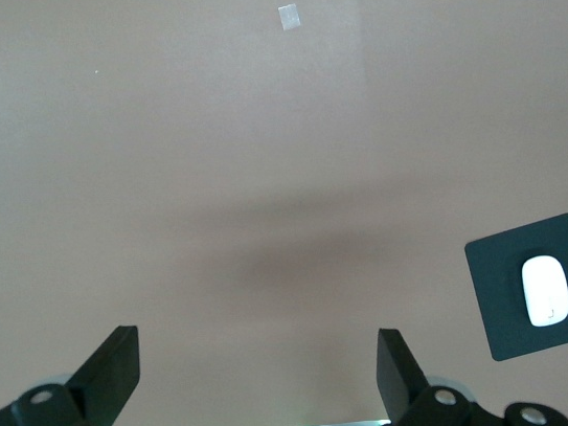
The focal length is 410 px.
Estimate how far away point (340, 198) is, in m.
0.589
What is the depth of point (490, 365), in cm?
63.3
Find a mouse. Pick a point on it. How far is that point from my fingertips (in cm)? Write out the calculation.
Where the fingertips would meet: at (259, 336), depth ≈ 16.4 cm
Mouse: at (545, 283), depth ≈ 58.3 cm
Ahead = object depth - fingertip depth = 58.3 - 16.4 = 41.9 cm
Right of the fingertips ≈ 38.9 cm
Down from the fingertips ≈ 8.2 cm
Straight-line distance = √(ahead² + right² + down²) = √(41.9² + 38.9² + 8.2²) = 57.8 cm
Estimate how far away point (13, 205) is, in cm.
61.0
